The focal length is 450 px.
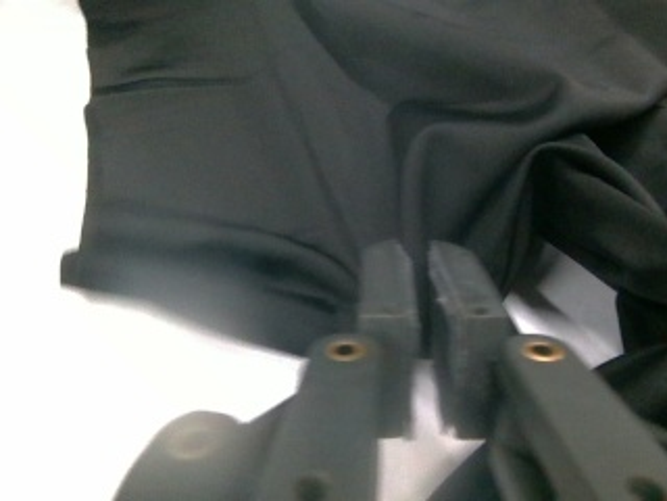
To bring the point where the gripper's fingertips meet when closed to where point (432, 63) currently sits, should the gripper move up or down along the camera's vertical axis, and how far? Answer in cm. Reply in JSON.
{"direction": "up", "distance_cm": 6.9}

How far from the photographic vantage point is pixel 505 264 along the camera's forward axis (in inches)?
4.56

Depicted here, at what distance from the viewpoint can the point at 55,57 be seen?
0.20m

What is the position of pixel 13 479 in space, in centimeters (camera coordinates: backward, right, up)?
(-12.4, -8.2, -5.9)

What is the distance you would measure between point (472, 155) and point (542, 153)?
0.02m

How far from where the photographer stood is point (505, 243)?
0.12 meters

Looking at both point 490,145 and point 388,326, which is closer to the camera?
point 388,326

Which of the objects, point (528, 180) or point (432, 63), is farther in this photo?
point (432, 63)

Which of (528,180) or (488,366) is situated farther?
(528,180)

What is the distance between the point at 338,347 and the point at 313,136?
0.310 ft

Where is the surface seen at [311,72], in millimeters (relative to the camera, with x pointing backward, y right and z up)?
(-163, -7, 64)

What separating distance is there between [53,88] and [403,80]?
13.9cm

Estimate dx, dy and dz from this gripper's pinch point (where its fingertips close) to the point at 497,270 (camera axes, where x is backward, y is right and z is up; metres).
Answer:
(-0.004, 0.024, 0.001)

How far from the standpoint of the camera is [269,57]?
6.64 inches

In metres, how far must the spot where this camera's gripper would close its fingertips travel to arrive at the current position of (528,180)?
0.04

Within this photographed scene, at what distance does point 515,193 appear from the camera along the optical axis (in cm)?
11.9

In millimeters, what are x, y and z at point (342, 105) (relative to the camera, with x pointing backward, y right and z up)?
(-155, 4, 49)

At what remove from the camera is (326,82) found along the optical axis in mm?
161

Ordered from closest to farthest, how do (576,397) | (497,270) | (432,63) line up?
(576,397), (497,270), (432,63)

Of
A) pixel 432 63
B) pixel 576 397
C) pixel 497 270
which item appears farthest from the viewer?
pixel 432 63

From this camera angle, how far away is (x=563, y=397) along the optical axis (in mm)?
56

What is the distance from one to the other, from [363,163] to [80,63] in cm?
13.3

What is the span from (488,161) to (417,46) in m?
0.05

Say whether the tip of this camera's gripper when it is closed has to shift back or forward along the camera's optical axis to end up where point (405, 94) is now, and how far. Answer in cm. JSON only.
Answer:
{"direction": "forward", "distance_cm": 3.9}

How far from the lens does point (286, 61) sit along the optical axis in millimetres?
167

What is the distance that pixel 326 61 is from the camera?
0.538 ft

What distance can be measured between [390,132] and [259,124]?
0.04m
